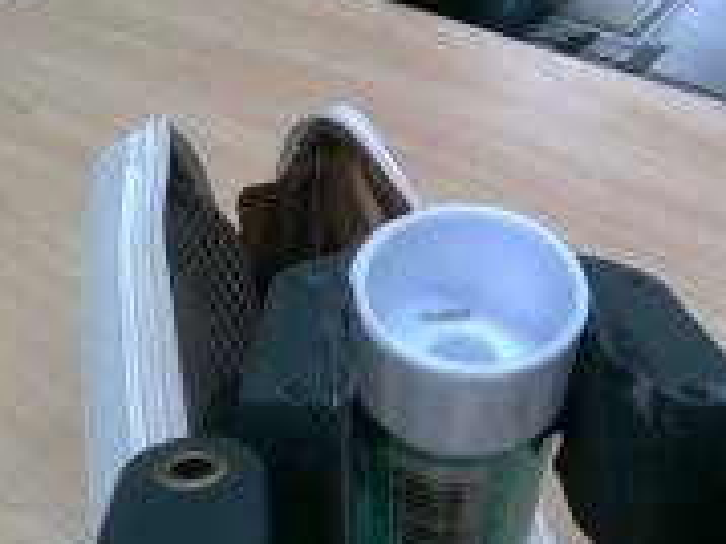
**Question:** Identify the one closer to the camera: the spot at pixel x=334, y=34 or the open pencil case @ x=139, y=294.
**Answer:** the open pencil case @ x=139, y=294

**Question:** Identify the one closer to the camera: the spot at pixel x=46, y=408 or the spot at pixel x=253, y=440.
**Answer:** the spot at pixel x=253, y=440

**Question:** Identify the one closer to the camera: the spot at pixel x=14, y=318 or the spot at pixel x=322, y=302.
**Answer:** the spot at pixel x=322, y=302

**Question:** Identify the one closer to the camera: the spot at pixel x=229, y=205 or the spot at pixel x=375, y=290.
**Answer:** the spot at pixel x=375, y=290

